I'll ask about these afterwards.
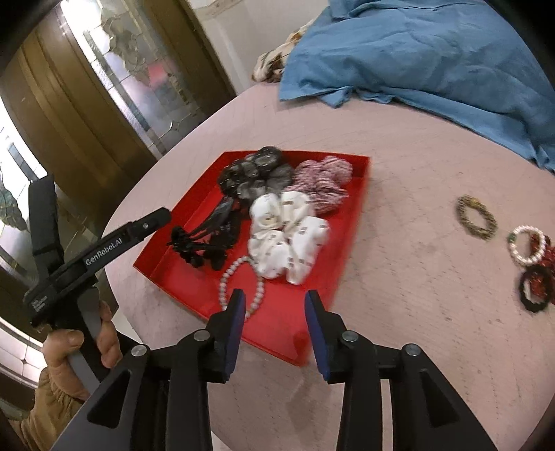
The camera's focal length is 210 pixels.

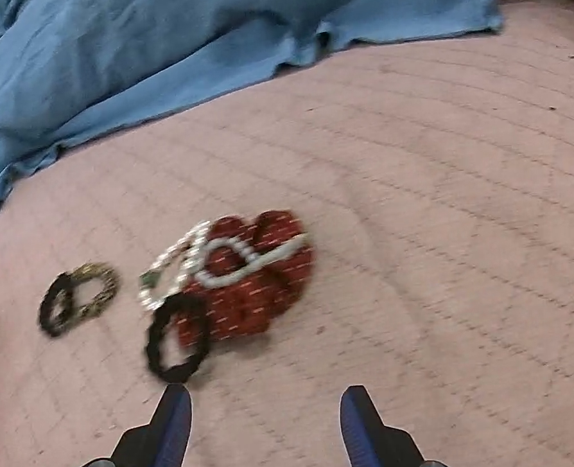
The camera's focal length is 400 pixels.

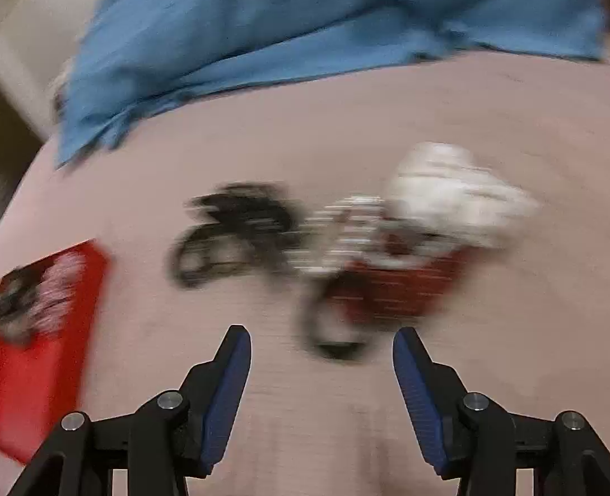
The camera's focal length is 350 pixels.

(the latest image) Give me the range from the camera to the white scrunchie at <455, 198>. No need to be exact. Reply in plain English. Judging by eye, the white scrunchie at <455, 198> is 17 cm from the camera.
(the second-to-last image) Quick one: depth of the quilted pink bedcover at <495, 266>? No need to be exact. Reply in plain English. Along the camera's viewing axis, the quilted pink bedcover at <495, 266> is 19 cm out.
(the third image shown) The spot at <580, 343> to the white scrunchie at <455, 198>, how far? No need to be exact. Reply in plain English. distance from the spot at <580, 343> to the white scrunchie at <455, 198> is roughly 12 cm
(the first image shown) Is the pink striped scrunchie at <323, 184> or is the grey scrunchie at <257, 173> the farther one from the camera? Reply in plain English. Comparing how far the pink striped scrunchie at <323, 184> and the grey scrunchie at <257, 173> are from the camera, the farther is the grey scrunchie.
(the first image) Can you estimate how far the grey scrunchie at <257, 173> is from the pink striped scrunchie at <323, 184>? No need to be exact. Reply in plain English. From the pink striped scrunchie at <323, 184> to the grey scrunchie at <257, 173> it is 8 cm.
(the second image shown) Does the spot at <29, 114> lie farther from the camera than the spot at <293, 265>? yes
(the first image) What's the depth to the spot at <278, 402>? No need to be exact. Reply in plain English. Seen from the camera, the spot at <278, 402> lies at a depth of 14 cm.
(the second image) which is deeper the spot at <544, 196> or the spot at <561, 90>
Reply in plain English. In terms of distance to the camera, between the spot at <544, 196> and the spot at <561, 90> the larger belongs to the spot at <561, 90>.
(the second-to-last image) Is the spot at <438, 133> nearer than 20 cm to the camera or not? no
